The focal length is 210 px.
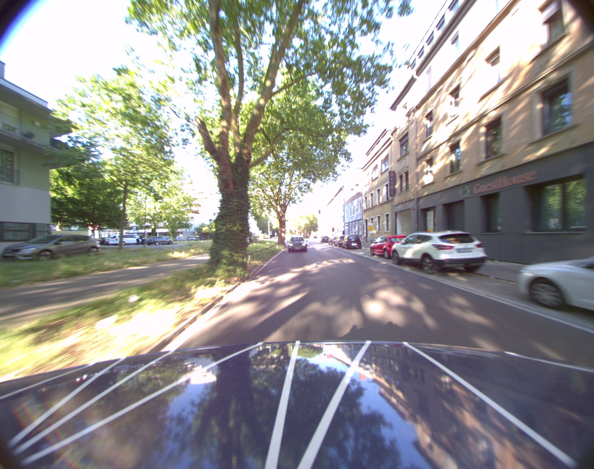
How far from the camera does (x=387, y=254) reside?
1268 centimetres

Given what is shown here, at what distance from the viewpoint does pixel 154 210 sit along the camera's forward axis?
137 ft

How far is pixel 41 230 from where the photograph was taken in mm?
16750

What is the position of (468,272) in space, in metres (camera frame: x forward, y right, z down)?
(7.77, 6.35, 1.32)

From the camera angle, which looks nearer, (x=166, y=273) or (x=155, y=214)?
(x=166, y=273)

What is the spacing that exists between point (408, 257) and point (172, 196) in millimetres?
47583

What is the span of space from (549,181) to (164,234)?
3549 inches

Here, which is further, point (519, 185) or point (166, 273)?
point (519, 185)

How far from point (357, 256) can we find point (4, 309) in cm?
1526

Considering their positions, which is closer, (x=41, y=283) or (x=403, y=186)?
(x=41, y=283)

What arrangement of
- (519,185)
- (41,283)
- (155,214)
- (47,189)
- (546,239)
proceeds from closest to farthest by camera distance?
(41,283)
(546,239)
(519,185)
(47,189)
(155,214)

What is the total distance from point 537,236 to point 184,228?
7906cm

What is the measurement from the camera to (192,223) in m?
68.7

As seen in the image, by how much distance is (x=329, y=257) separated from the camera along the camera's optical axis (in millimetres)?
14585

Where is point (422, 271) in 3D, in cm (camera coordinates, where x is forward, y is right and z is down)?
(922, 547, 153)

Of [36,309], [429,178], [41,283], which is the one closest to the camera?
[36,309]

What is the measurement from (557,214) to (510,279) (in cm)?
402

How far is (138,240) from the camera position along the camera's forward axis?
34.5 metres

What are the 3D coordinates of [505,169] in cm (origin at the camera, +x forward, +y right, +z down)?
(963, 956, -310)

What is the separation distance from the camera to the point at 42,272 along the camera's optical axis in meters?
6.20

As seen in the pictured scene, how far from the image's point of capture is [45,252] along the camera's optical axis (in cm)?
1204

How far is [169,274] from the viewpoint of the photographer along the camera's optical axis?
7916 mm

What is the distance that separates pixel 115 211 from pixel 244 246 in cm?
2290
